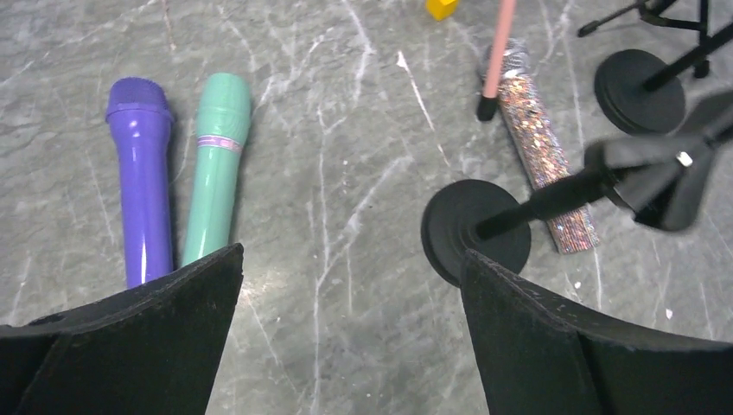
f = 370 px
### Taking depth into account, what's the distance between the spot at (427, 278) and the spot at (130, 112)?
28.7 centimeters

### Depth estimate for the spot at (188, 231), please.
29.6 centimeters

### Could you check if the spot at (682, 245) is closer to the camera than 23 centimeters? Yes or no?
no

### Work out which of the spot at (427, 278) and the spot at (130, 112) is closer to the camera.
the spot at (130, 112)

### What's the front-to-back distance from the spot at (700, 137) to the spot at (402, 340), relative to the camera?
17.6 centimeters

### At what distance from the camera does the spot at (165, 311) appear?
9.2 centimeters

